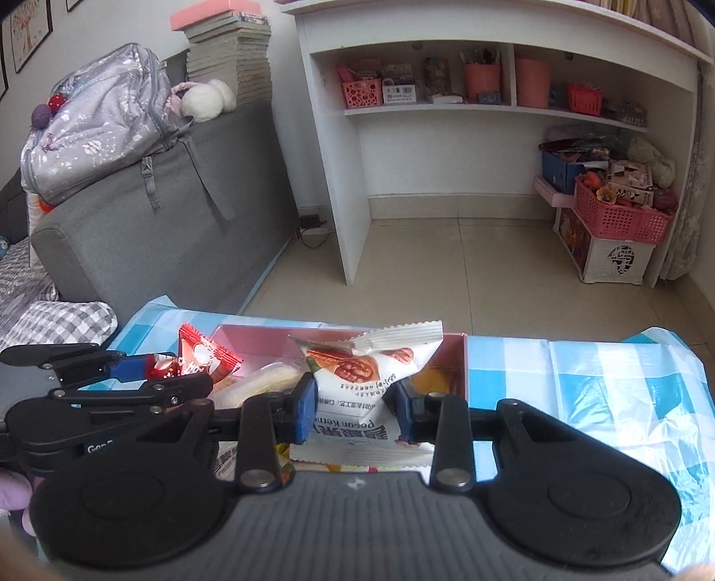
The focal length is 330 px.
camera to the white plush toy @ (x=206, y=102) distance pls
It's roughly 24.3 inches from the lens.

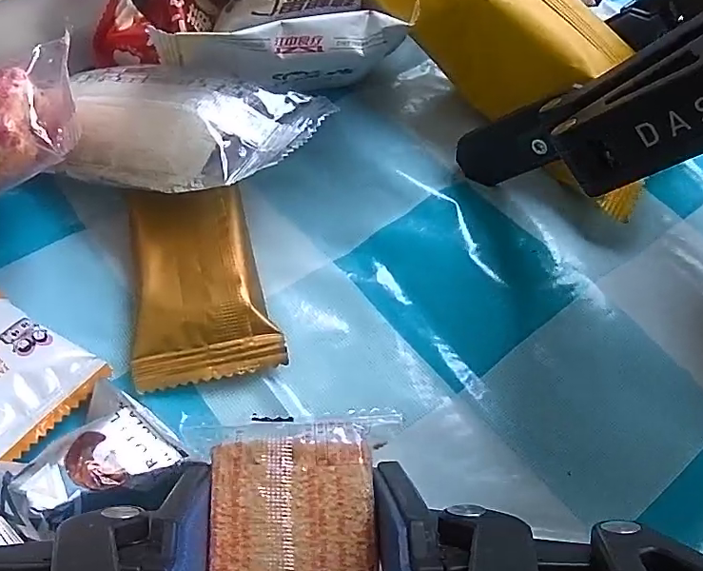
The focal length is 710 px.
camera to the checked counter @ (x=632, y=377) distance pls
It's roughly 7.3 inches from the lens.

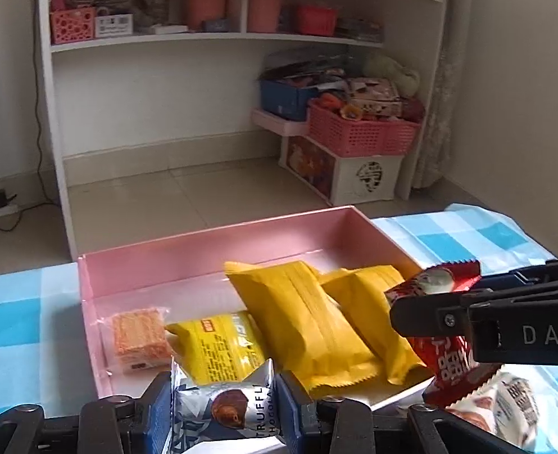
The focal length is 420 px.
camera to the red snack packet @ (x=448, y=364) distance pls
It's roughly 6.6 inches from the lens.

